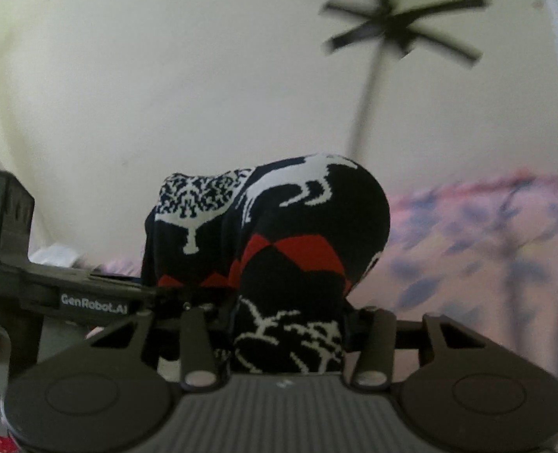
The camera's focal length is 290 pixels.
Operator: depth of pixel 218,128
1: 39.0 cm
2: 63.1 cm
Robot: 1
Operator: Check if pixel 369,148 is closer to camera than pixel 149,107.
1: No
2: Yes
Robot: 2
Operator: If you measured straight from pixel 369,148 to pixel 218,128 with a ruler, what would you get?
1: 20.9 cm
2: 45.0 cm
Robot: 1
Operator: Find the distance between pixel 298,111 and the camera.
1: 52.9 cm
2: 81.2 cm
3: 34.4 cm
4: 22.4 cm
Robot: 3
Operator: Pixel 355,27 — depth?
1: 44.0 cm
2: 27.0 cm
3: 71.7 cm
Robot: 2
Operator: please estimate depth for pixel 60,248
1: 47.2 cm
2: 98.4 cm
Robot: 1
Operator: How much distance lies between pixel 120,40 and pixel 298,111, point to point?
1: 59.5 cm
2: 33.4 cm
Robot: 2
